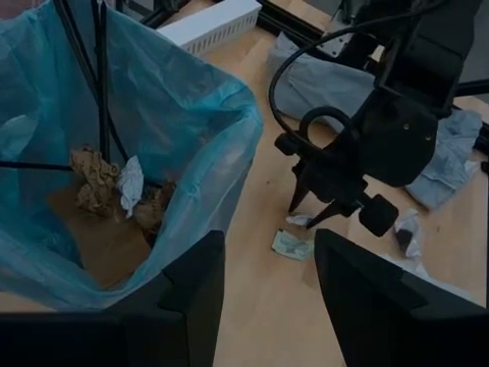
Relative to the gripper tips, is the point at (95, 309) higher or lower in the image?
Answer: lower
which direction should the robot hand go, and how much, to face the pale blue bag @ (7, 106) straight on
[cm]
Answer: left 18.9, up 2.8
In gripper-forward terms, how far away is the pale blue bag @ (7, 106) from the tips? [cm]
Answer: 15.5
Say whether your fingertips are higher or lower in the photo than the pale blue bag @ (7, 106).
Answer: lower
